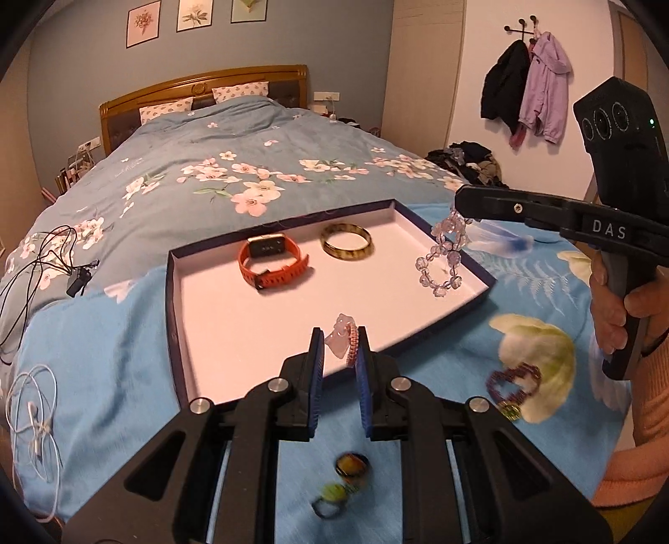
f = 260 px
Looking through the camera, the orange rubber-strapped watch at column 272, row 263 is about 27.3 cm away.
The tray at column 455, row 311 has a depth from the camera of 20.3 cm.
Of the amber stone at column 352, row 465 and the spot at column 273, row 195, the one nearer the lens is the amber stone at column 352, row 465.
From the lens, the spot at column 456, row 114 is about 157.2 cm away.
Measured from the camera, the spot at column 460, row 205 is 14.0 cm away.
